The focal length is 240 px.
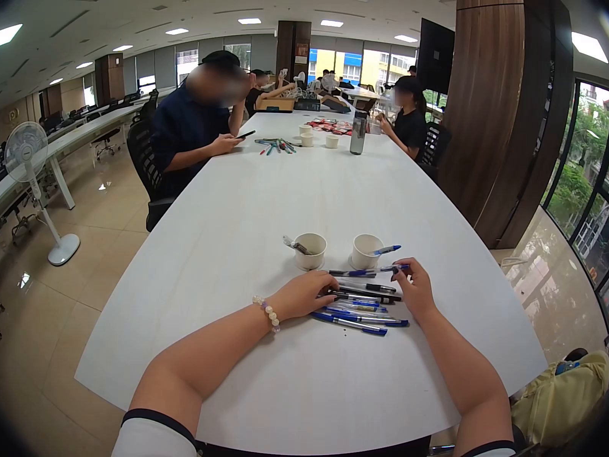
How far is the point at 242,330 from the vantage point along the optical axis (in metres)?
0.317

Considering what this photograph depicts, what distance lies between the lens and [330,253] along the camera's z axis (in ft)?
1.780

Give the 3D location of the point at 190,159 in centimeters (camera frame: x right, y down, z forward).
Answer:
(-49.6, -29.6, 90.3)

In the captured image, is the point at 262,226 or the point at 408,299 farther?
the point at 262,226

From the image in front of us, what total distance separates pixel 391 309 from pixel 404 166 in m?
0.783

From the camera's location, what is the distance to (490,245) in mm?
1485

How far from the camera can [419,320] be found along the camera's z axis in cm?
36.6

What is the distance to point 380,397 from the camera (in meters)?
0.277

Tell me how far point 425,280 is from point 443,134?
1619 mm

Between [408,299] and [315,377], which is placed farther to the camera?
[408,299]

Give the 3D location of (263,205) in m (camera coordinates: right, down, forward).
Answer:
(-0.118, -0.066, 0.667)

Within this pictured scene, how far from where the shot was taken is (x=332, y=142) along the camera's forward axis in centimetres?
109.1

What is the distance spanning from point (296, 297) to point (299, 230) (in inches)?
9.86

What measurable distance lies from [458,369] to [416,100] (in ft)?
4.954

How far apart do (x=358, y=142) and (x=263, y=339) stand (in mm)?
918

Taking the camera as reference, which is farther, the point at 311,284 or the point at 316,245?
the point at 316,245

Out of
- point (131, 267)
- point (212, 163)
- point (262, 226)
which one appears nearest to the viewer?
point (131, 267)

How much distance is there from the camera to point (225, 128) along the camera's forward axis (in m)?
1.104

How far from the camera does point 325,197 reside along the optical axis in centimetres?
72.1

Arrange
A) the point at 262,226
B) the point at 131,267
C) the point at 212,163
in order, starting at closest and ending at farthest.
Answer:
the point at 131,267 < the point at 262,226 < the point at 212,163

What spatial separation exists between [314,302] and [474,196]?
1.535 m

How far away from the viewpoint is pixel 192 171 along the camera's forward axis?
45.71 inches

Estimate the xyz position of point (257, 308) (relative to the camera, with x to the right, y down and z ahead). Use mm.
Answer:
(-73, 127, 351)
